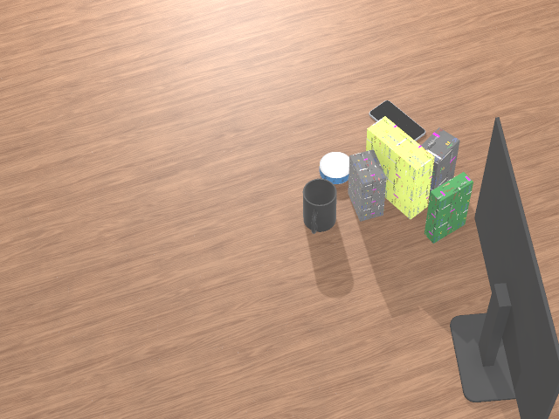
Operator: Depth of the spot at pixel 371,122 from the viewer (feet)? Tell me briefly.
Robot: 9.4 feet.
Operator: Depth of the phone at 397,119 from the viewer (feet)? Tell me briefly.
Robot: 9.4 feet.
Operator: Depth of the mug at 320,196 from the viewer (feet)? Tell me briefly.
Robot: 8.8 feet.
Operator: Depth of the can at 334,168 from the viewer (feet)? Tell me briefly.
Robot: 9.0 feet.
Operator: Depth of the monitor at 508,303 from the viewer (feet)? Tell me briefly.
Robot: 7.3 feet.
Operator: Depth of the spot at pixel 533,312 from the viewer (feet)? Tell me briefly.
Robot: 6.8 feet.
